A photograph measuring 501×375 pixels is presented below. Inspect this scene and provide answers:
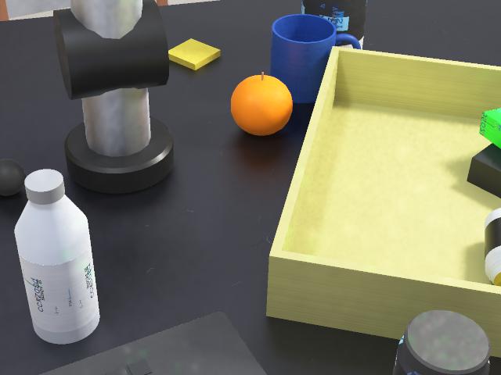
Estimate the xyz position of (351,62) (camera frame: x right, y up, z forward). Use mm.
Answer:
(126, 155, 1018)

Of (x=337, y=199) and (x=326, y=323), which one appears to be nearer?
(x=326, y=323)

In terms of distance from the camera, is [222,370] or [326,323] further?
[326,323]

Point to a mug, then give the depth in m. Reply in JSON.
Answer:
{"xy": [304, 57], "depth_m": 1.013}

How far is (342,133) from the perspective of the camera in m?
0.99

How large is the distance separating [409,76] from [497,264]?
1.075 ft

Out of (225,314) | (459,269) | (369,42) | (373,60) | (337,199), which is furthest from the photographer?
(369,42)

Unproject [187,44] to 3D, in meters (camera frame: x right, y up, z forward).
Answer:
(-0.089, 0.203, 1.155)

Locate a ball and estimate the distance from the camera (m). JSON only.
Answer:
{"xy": [11, 176], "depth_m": 0.863}

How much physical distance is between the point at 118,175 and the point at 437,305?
1.201ft

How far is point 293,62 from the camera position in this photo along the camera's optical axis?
3.347ft

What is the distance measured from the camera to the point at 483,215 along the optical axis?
875mm

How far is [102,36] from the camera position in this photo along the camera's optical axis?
80.0 cm

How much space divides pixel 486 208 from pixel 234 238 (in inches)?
10.91

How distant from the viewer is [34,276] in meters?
0.68

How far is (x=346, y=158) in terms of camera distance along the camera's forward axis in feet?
3.13

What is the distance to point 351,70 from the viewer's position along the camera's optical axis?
3.360 ft

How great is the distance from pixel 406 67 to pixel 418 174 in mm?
153

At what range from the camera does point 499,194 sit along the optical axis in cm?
89.7
